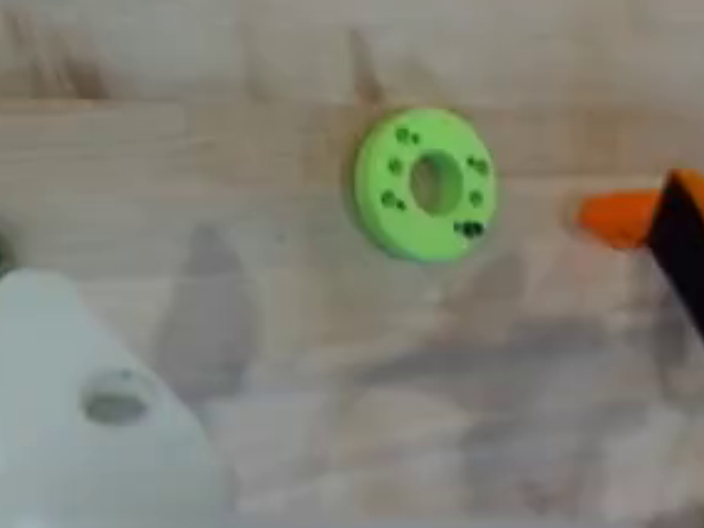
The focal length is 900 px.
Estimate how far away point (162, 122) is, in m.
0.48
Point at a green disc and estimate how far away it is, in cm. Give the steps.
Location: (425, 187)
Edge pixels: (425, 110), (425, 261)
Size in the image = 261 - 110 = 151 px
True size ≈ 8.8 cm
Depth = focal length × true size / size in the image = 900 × 8.8 / 151 = 52.5 cm
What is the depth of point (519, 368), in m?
0.56
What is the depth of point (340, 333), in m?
0.51
